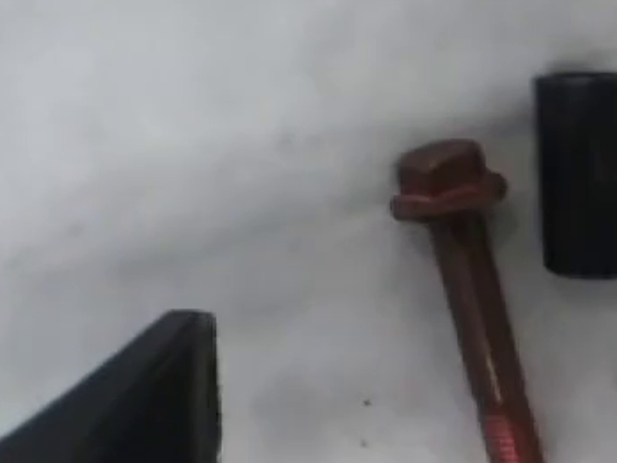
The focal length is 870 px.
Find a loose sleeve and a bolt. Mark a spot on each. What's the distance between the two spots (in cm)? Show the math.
Loose sleeve: at (589, 172), depth ≈ 14.5 cm
Bolt: at (486, 350), depth ≈ 15.0 cm
Offset across the image ≈ 3.5 cm
Depth offset = 15.0 - 14.5 = 0.5 cm
Straight-line distance = √(offset across the image² + depth offset²) = √(3.5² + 0.5²) = 3.5 cm
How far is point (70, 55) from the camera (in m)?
0.143
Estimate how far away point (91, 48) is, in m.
0.144
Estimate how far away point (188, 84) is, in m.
0.147
